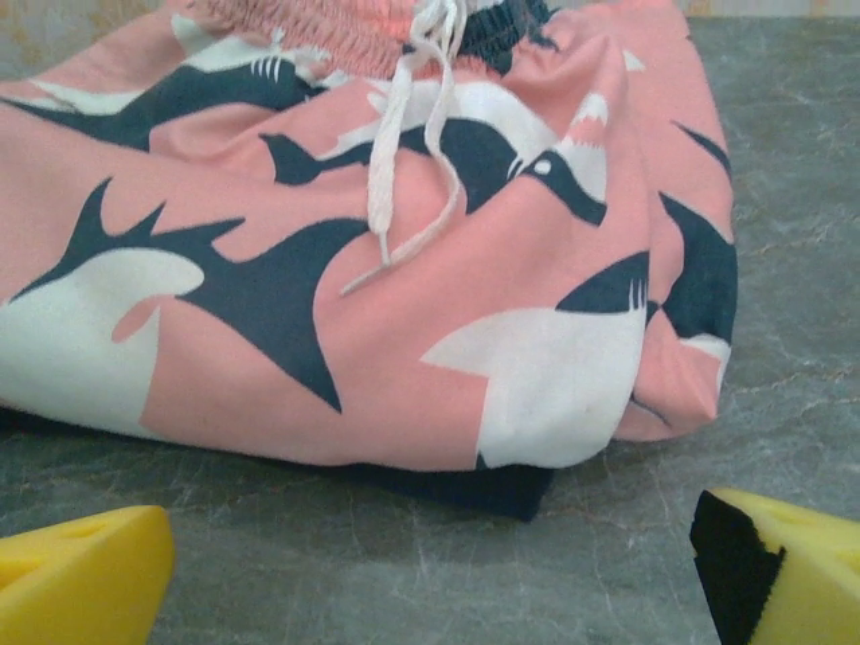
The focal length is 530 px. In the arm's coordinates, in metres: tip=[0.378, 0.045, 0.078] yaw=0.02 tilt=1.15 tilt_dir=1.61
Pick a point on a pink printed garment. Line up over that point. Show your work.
Pink printed garment: at (192, 218)
Where the gripper would land: (447, 605)
Gap right in the image ≈ -0.061 m
Gap up in the image ≈ 0.075 m
Image right, in the arm's axes = (cos(yaw), sin(yaw)) = (cos(0.02), sin(0.02)) = (1.000, 0.020)
Image up, in the arm's axes = (-sin(yaw), cos(yaw)) = (-0.020, 1.000)
Move = gap right × image right + gap up × image up = -0.061 × (1.000, 0.020) + 0.075 × (-0.020, 1.000) = (-0.062, 0.074) m
Goal = tip + move = (0.378, 0.045) + (-0.062, 0.074) = (0.316, 0.119) m
Length of the move = √((-0.062)² + 0.074²) = 0.097 m
Lined up before the move (within 0.02 m)? 0.097 ≥ 0.02, so no
